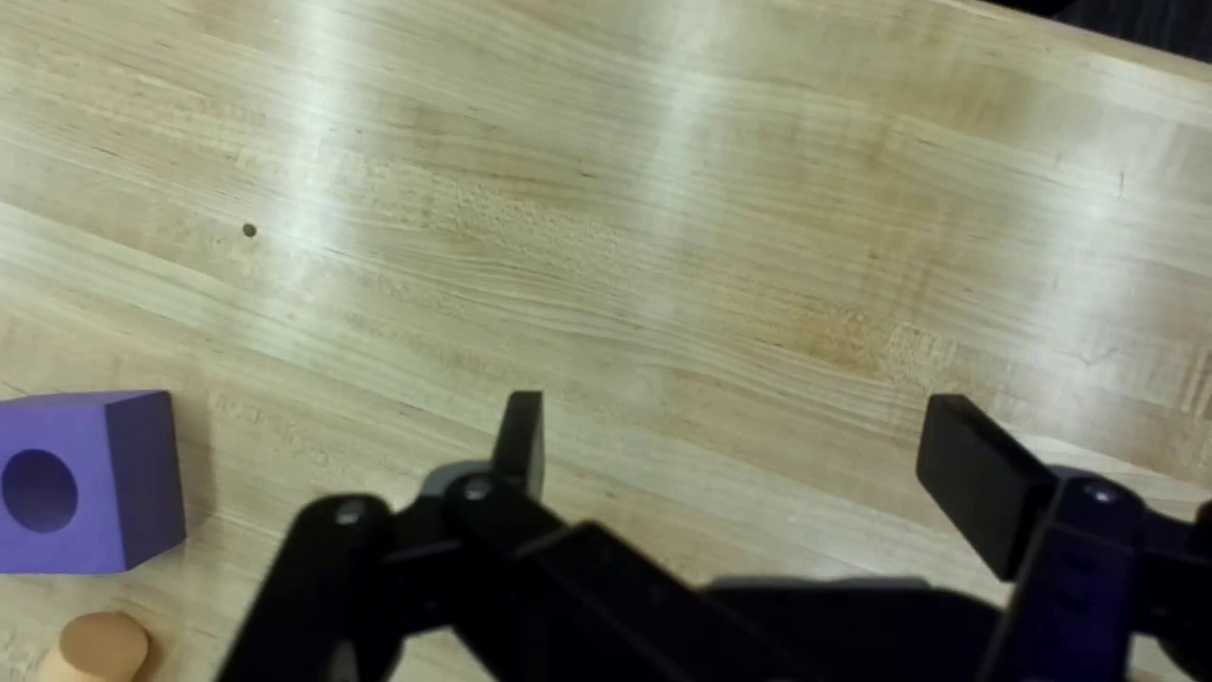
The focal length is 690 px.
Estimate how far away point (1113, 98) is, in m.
0.271
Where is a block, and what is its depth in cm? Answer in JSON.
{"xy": [90, 475], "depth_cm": 30.8}
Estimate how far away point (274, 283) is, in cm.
32.5
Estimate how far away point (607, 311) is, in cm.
30.6
